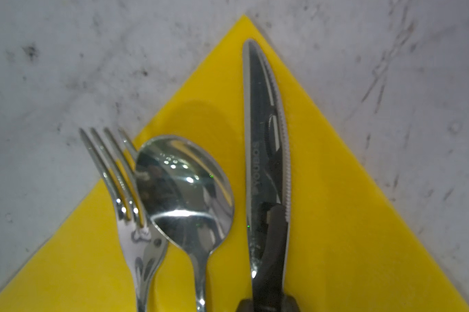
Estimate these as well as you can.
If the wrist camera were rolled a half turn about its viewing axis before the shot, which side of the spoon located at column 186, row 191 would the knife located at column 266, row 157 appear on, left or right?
Left
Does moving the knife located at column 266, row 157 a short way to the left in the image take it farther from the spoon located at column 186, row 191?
No
